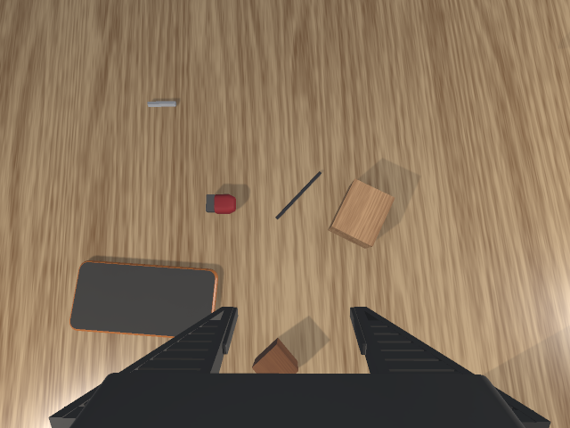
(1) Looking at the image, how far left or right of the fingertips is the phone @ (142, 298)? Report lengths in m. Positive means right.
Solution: -0.159
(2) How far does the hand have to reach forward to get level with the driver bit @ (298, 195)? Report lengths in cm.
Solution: 23.5
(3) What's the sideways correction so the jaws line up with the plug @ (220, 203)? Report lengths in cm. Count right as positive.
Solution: -7.8
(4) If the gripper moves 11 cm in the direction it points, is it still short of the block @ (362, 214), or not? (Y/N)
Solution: Y.
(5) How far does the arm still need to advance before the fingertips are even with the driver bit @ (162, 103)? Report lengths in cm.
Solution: 28.1
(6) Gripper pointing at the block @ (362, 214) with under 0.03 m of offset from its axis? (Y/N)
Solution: N.
